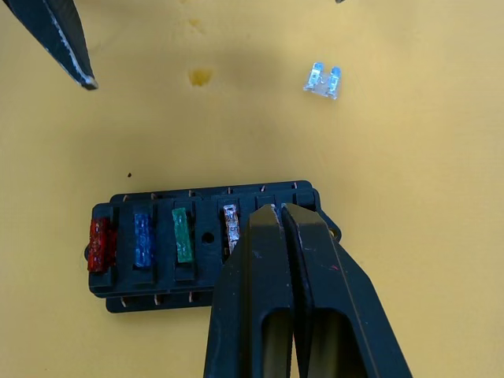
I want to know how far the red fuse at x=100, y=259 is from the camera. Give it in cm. It's roughly 11.1 cm from the lens.
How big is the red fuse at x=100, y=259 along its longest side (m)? I'd guess 0.021 m.
